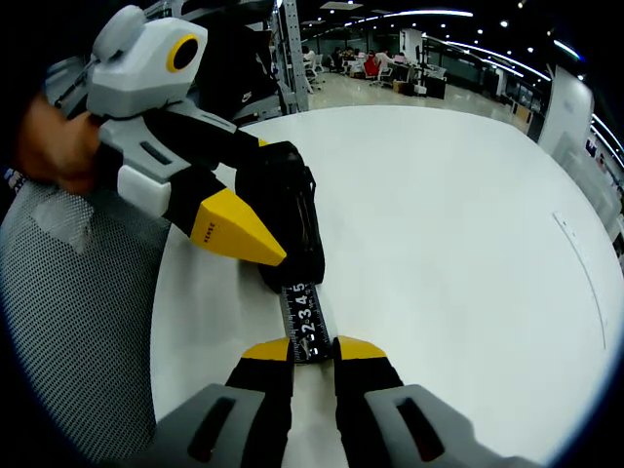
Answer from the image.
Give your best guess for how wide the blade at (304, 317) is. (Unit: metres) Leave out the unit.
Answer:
0.025
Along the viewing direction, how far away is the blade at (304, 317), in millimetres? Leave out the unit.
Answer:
121
